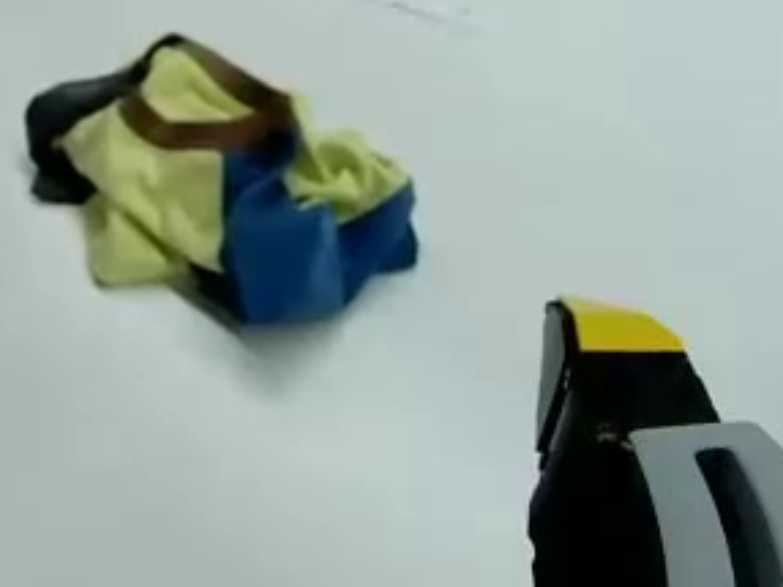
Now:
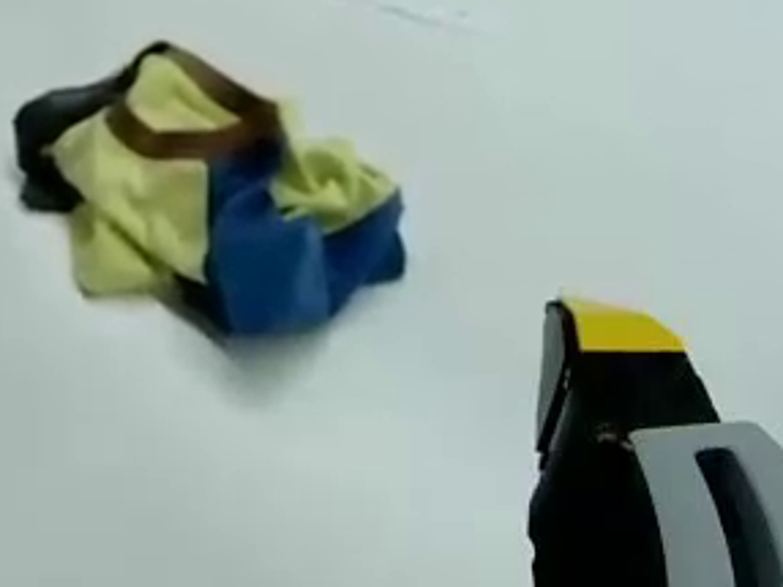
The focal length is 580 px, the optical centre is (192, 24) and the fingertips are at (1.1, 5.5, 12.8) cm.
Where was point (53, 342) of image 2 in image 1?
[64, 335]
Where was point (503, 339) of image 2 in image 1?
[510, 334]
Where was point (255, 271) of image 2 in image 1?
[270, 260]
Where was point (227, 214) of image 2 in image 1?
[242, 204]
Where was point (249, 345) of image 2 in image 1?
[264, 334]
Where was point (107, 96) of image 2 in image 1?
[121, 88]
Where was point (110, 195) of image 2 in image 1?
[124, 185]
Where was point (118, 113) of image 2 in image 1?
[132, 104]
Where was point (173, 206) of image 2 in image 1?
[188, 196]
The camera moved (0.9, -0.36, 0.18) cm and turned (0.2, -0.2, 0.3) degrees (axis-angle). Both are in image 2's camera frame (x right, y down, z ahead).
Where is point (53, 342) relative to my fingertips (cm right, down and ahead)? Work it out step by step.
Match in image 1: (64, 335)
Lens distortion: too large to triangulate
Depth ~ 26.1 cm
Right of the camera ~ -7.2 cm
Down from the camera ~ 16.4 cm
Offset = (right, down, depth) - fingertips = (-7.2, 16.4, 26.1) - (1.1, 5.5, 12.8) = (-8.3, 10.9, 13.3) cm
Between the fingers? no
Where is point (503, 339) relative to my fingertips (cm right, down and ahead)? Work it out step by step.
Match in image 1: (510, 334)
Lens distortion: too large to triangulate
Depth ~ 22.3 cm
Right of the camera ~ 15.2 cm
Down from the camera ~ 15.4 cm
Offset = (right, down, depth) - fingertips = (15.2, 15.4, 22.3) - (1.1, 5.5, 12.8) = (14.1, 9.9, 9.5) cm
Between the fingers? no
